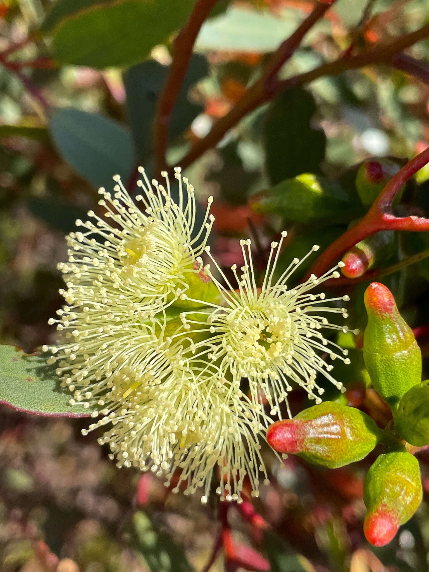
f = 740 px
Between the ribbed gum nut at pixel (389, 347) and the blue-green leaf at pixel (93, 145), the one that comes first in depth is the ribbed gum nut.
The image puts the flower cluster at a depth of 11 cm.
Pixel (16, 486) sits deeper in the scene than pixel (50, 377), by 8 cm.
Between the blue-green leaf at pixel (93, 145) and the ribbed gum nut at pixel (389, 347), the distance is 9 cm.
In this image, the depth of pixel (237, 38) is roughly 17 cm.
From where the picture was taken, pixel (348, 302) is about 11 cm away.
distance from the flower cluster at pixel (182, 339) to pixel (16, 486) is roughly 11 cm
